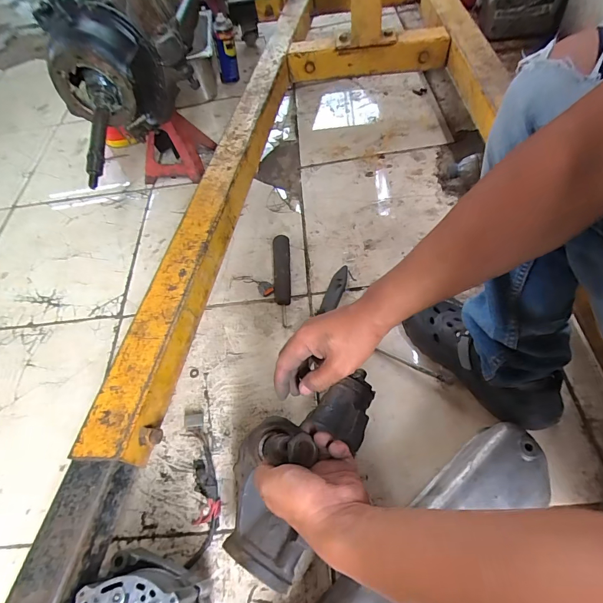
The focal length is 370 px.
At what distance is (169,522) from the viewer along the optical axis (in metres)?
0.55

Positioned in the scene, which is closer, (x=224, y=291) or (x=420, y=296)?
(x=420, y=296)

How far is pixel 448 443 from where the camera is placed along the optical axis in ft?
1.84

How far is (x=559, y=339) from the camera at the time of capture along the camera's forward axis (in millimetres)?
463

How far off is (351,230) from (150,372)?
0.51 m

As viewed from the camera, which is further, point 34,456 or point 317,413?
point 34,456

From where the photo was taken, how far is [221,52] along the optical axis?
1089mm

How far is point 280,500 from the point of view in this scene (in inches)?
12.15

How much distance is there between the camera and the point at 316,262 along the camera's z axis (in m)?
0.78

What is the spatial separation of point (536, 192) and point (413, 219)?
0.53 meters

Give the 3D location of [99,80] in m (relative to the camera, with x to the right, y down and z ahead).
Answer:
(-0.350, -0.382, 0.632)

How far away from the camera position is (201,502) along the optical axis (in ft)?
1.82

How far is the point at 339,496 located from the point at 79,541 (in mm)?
315

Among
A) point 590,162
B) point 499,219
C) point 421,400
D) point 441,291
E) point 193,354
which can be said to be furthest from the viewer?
point 193,354

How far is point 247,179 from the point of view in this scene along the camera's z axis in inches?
29.80

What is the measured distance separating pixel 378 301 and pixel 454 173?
58.8 cm

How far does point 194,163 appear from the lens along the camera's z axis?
92.3cm

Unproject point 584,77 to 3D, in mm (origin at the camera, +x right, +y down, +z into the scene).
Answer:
(239, -189, 308)

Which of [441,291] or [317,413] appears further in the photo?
[317,413]

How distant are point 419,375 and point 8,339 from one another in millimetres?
798

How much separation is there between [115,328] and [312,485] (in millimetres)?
584

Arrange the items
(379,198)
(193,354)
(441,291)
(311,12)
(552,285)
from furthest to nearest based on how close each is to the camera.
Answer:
(311,12), (379,198), (193,354), (552,285), (441,291)

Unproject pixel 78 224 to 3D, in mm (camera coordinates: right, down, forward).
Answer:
(-546, -188, 894)
